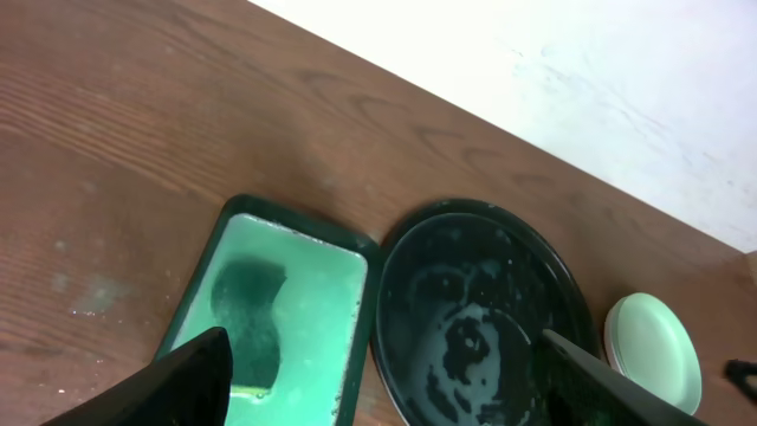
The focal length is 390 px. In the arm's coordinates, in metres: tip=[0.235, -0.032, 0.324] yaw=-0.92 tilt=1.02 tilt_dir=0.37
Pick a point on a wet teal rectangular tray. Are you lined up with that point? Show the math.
Wet teal rectangular tray: at (282, 285)
Spot straight below the gripper: (231, 402)
Gap right in the image ≈ 0.031 m
Gap up in the image ≈ 0.116 m
Image right, in the arm's axes = (cos(yaw), sin(yaw)) = (cos(-0.92), sin(-0.92)) = (0.606, -0.796)
Image up, in the arm's axes = (-sin(yaw), cos(yaw)) = (0.796, 0.606)
Move = gap right * image right + gap up * image up = 0.031 * (0.606, -0.796) + 0.116 * (0.796, 0.606) = (0.111, 0.046) m
Goal = tip + move = (0.235, -0.032) + (0.111, 0.046) = (0.346, 0.014) m
Length of the move = sqrt(0.111^2 + 0.046^2) = 0.120 m
Lined up (within 0.02 m)? 0.120 >= 0.02, so no
